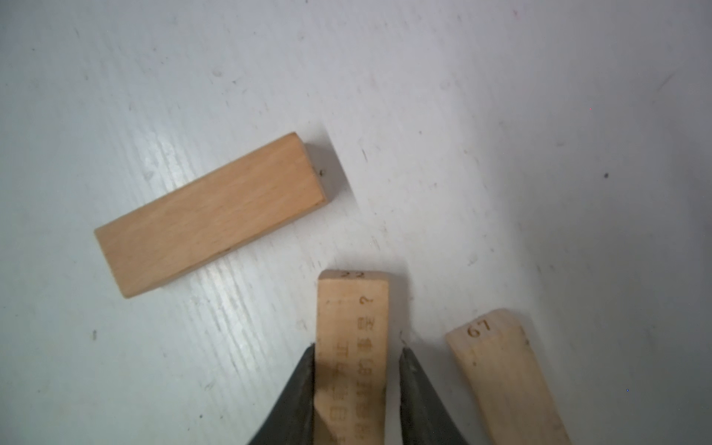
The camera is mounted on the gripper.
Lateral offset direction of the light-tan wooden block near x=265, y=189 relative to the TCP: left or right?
Pretty sure it's left.
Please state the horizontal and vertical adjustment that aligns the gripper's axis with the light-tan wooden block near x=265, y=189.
Shift 3.0 cm to the left and 6.0 cm up.
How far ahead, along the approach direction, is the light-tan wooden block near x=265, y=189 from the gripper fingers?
About 1.5 cm, forward only.
